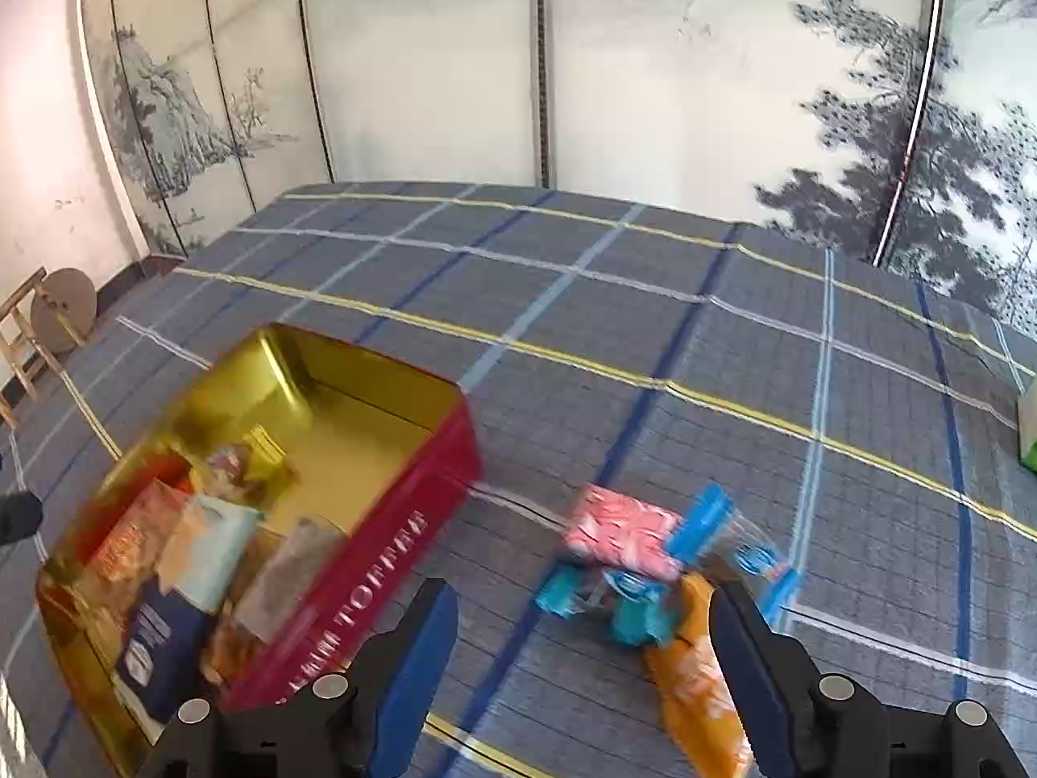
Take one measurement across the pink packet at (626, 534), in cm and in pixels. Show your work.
Actual size ≈ 4.1 cm
Opposite edges: (569, 516), (664, 547)
Apparent size = sqrt((664 - 569)^2 + (547 - 516)^2) = 100 px
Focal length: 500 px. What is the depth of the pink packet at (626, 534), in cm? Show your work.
Distance = focal length * actual size / apparent size = 500 * 4.1 / 100 = 20.5 cm
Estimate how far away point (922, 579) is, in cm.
20.5
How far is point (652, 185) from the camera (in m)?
0.61
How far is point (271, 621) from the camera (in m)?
0.16
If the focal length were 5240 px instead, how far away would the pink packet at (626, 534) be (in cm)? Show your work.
Distance = focal length * actual size / apparent size = 5240 * 4.1 / 100 = 214.8 cm
